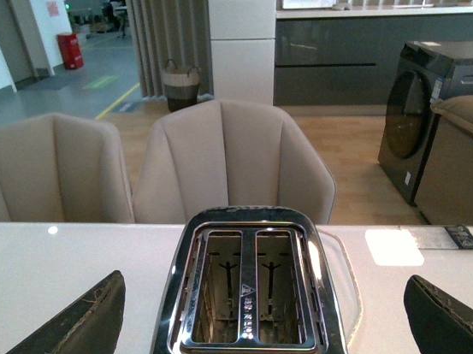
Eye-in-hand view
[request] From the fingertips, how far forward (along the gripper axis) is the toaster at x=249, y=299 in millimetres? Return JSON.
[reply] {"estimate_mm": 144}
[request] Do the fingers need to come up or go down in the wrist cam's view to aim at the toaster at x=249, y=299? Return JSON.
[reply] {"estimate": "down"}
